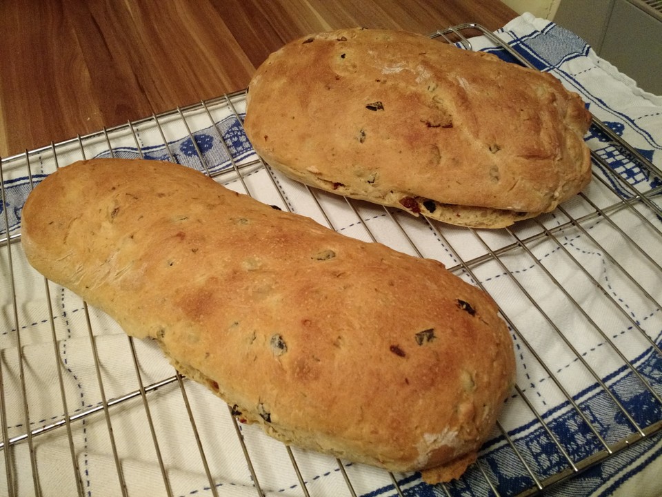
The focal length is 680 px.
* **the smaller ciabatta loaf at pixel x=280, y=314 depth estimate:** 14.2 inches
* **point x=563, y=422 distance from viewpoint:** 15.3 inches
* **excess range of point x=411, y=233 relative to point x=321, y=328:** 4.8 inches
